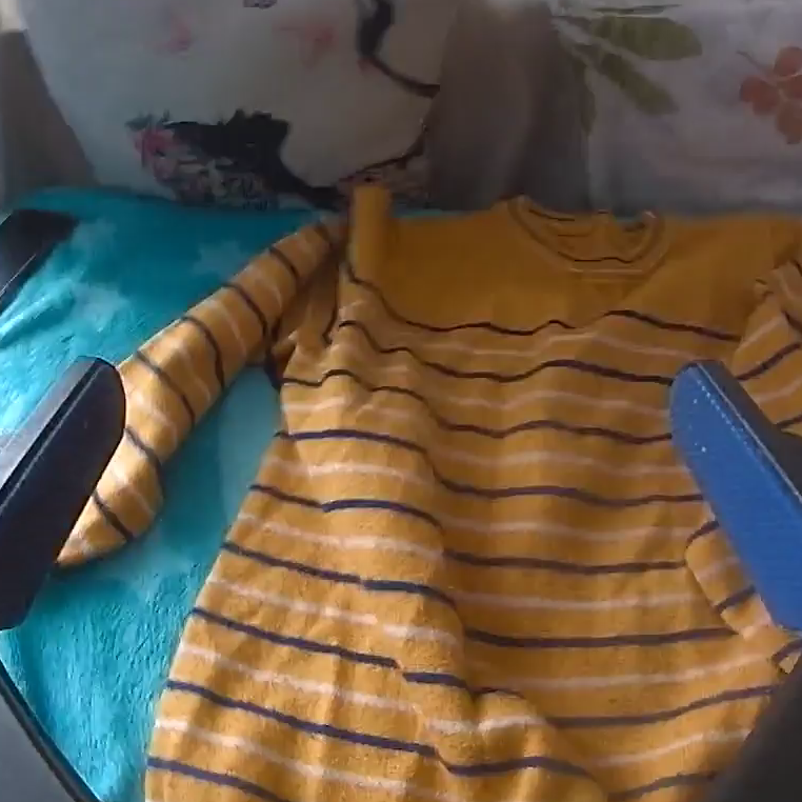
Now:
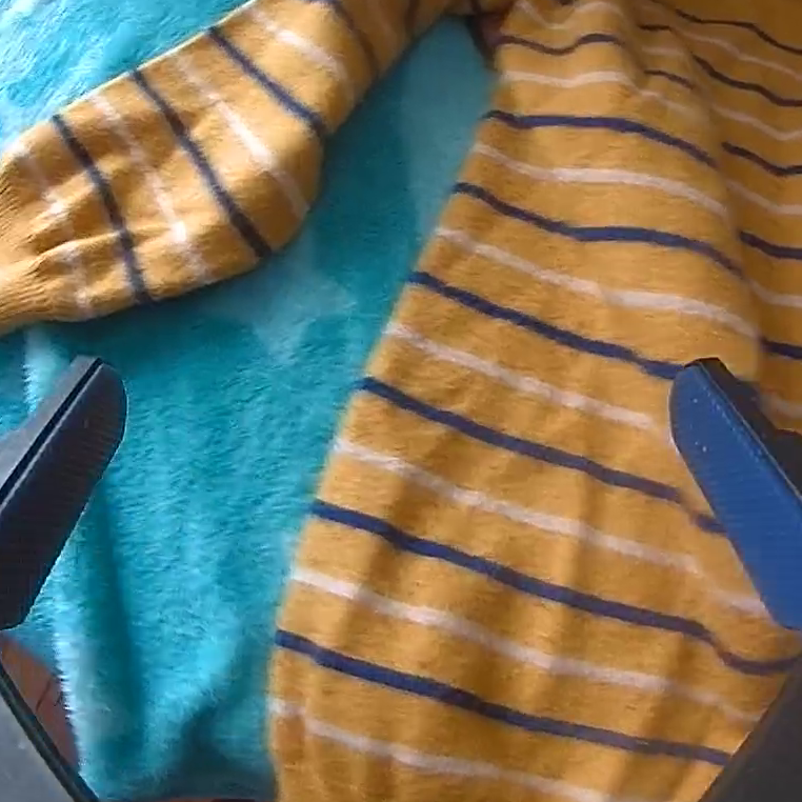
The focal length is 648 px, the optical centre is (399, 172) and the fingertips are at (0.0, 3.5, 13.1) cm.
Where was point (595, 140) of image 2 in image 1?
[327, 446]
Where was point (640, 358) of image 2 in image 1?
[362, 580]
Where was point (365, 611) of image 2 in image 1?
[194, 738]
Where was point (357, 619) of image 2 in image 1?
[189, 743]
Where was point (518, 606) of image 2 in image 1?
[299, 740]
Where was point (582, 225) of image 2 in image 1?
[325, 502]
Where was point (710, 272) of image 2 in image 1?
[397, 519]
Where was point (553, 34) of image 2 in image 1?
[315, 371]
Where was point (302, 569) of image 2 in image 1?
[160, 719]
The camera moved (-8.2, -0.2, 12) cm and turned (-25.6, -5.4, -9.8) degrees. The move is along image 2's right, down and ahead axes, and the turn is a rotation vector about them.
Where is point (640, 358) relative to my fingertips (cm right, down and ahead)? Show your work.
In image 1: (362, 580)
Lens distortion: too large to triangulate
Depth by eye: about 18.0 cm
Right of the camera: about 7.3 cm
Down from the camera: about 5.6 cm
Offset = (right, down, depth) - fingertips = (7.3, 5.6, 18.0) - (0.0, 3.5, 13.1) = (7.3, 2.1, 4.9) cm
Would the fingertips close on that exact spot? no
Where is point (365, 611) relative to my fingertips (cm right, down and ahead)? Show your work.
In image 1: (194, 738)
Lens distortion: too large to triangulate
Depth by eye: about 14.2 cm
Right of the camera: about -0.9 cm
Down from the camera: about 11.5 cm
Offset = (right, down, depth) - fingertips = (-0.9, 11.5, 14.2) - (0.0, 3.5, 13.1) = (-0.9, 8.0, 1.1) cm
Would the fingertips close on that exact spot? no
